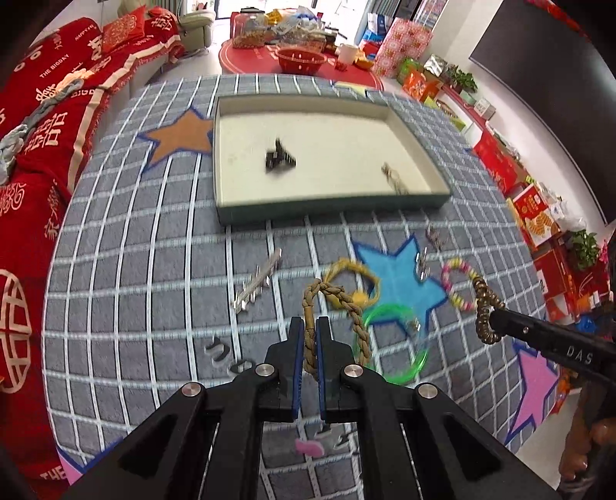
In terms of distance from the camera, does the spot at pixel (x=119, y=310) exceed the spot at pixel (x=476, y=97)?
No.
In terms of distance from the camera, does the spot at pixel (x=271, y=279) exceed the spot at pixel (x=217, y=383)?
Yes.
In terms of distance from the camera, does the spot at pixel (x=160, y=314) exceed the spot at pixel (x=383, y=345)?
No.
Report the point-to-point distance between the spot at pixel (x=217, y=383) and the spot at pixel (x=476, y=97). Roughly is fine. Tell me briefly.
Somewhere around 262 cm.
